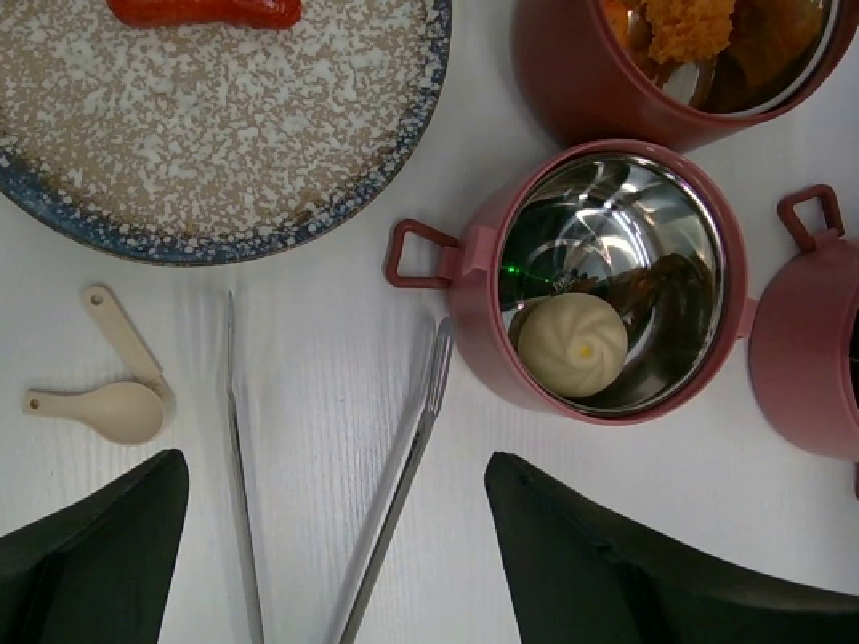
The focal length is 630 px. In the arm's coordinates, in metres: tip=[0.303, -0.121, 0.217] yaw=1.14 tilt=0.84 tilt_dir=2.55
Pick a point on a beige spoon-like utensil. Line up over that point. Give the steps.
Beige spoon-like utensil: at (125, 412)
Going straight down, the gripper lands at: (280, 411)
Offset right in the picture ≈ -0.082 m
Offset up in the picture ≈ 0.000 m
Picture right, in the arm's axes = (cos(yaw), sin(yaw)) = (cos(1.14), sin(1.14)) = (0.418, 0.909)
Picture up, in the arm's axes = (-sin(yaw), cos(yaw)) = (-0.909, 0.418)
Move = offset right · picture right + offset up · picture up = -0.082 · (0.418, 0.909) + 0.000 · (-0.909, 0.418) = (-0.034, -0.075) m
New position = tip + move = (0.303, -0.121) + (-0.034, -0.075) = (0.269, -0.196) m
Length of the move = √((-0.034)² + (-0.075)²) = 0.082 m
Lined up before moving (within 0.02 m)? 0.082 ≥ 0.02, so no
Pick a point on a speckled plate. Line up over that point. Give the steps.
Speckled plate: at (210, 143)
Going straight down, the gripper lands at: (280, 411)
Offset right in the picture ≈ -0.039 m
Offset up in the picture ≈ 0.142 m
Picture right, in the arm's axes = (cos(yaw), sin(yaw)) = (cos(1.14), sin(1.14)) = (0.418, 0.909)
Picture up, in the arm's axes = (-sin(yaw), cos(yaw)) = (-0.909, 0.418)
Move = offset right · picture right + offset up · picture up = -0.039 · (0.418, 0.909) + 0.142 · (-0.909, 0.418) = (-0.145, 0.024) m
New position = tip + move = (0.303, -0.121) + (-0.145, 0.024) = (0.158, -0.097) m
Length of the move = √((-0.145)² + 0.024²) = 0.147 m
Lined up before moving (within 0.02 m)? 0.147 ≥ 0.02, so no
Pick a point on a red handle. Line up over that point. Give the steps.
Red handle: at (822, 193)
Going straight down, the gripper lands at: (280, 411)
Offset right in the picture ≈ 0.345 m
Offset up in the picture ≈ 0.141 m
Picture right, in the arm's axes = (cos(yaw), sin(yaw)) = (cos(1.14), sin(1.14)) = (0.418, 0.909)
Picture up, in the arm's axes = (-sin(yaw), cos(yaw)) = (-0.909, 0.418)
Move = offset right · picture right + offset up · picture up = 0.345 · (0.418, 0.909) + 0.141 · (-0.909, 0.418) = (0.016, 0.373) m
New position = tip + move = (0.303, -0.121) + (0.016, 0.373) = (0.319, 0.252) m
Length of the move = √(0.016² + 0.373²) = 0.373 m
Lined up before moving (within 0.02 m)? 0.373 ≥ 0.02, so no
